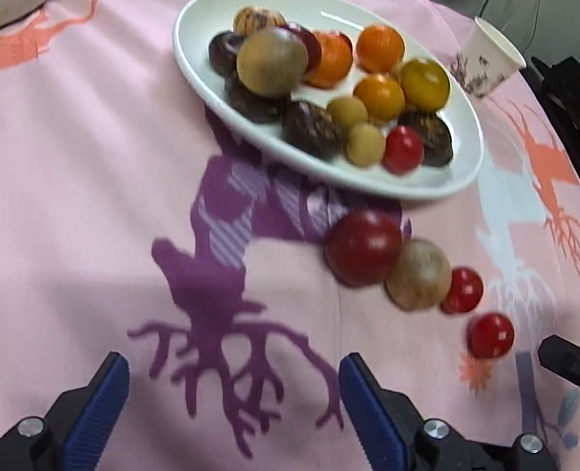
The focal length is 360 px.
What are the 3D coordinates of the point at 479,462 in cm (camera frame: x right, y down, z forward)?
(5.1, 5.4, 6.7)

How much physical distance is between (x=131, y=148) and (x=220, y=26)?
0.144 metres

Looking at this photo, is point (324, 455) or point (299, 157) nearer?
point (324, 455)

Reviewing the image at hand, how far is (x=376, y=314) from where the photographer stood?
7.55 inches

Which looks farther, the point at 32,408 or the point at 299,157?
the point at 299,157

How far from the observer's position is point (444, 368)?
19.2 cm

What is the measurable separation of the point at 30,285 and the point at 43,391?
0.052 metres

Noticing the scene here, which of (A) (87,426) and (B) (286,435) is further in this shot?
(B) (286,435)

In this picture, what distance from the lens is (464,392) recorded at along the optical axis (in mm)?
190

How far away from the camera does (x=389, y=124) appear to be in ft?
0.844

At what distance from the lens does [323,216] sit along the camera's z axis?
0.209m

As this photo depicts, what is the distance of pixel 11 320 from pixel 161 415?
0.280 ft

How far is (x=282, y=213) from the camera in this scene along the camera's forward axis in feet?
0.654

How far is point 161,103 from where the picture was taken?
0.686 feet

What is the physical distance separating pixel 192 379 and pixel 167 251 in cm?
6.4

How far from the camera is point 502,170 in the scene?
1.006 feet

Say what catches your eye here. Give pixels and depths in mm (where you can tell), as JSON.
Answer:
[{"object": "white plate", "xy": [192, 53]}, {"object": "table", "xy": [1, 244], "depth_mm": 138}]

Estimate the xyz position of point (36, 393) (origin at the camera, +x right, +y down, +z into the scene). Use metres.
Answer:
(-0.110, 0.069, 0.116)
